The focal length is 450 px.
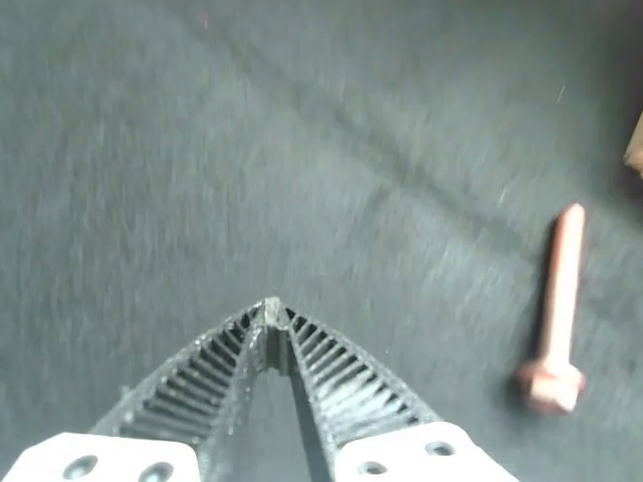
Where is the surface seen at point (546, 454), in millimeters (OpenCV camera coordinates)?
(69, 65, 139)

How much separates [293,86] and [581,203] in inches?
4.70

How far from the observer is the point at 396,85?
0.602 ft

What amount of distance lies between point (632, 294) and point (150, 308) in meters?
0.166

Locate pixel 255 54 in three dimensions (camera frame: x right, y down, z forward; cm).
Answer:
(-2.5, -7.2, 17.8)

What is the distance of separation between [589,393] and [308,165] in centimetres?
12.0

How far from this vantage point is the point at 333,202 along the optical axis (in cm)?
15.9

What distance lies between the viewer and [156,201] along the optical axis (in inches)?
5.86

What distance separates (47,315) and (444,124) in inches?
5.99

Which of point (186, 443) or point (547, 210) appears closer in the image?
point (186, 443)

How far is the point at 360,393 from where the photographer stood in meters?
0.088

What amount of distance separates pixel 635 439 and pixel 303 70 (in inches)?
6.79

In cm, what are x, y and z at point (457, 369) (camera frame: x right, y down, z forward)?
(4.3, 4.1, 14.4)

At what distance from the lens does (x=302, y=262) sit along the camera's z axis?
0.488 feet

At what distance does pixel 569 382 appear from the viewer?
0.140 m

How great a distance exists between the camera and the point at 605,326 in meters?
0.158

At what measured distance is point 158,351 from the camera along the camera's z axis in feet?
0.434

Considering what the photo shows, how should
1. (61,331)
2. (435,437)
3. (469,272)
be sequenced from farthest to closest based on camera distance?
(469,272) > (61,331) > (435,437)

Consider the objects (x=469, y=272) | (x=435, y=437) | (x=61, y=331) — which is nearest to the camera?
(x=435, y=437)

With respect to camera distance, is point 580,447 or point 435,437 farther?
point 580,447

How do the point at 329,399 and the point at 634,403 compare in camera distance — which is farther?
the point at 634,403

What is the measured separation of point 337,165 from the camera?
165 millimetres

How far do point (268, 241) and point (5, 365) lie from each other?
0.081m
